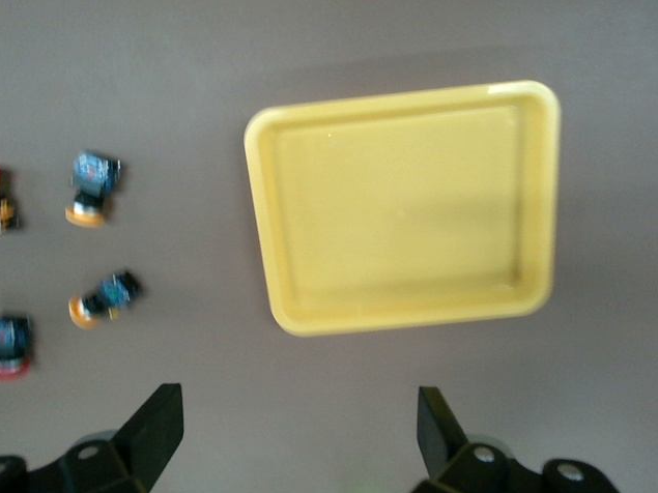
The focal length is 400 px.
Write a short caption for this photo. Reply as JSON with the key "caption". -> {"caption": "An empty yellow tray on a grey surface, with a few small colourful objects off to the left"}
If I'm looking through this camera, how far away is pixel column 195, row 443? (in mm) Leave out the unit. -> 576
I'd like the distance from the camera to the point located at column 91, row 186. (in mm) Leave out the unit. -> 448
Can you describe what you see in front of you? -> I'm looking down at a plain grey surface with a shallow, rounded yellow tray on it that has nothing inside. To the left are several small objects with dark and blue parts and orange or red ends, some of them cut off by the edge of the view. The two black fingers of my gripper show at the bottom.
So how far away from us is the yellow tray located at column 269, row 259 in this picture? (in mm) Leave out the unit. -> 473
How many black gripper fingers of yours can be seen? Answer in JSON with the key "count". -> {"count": 2}
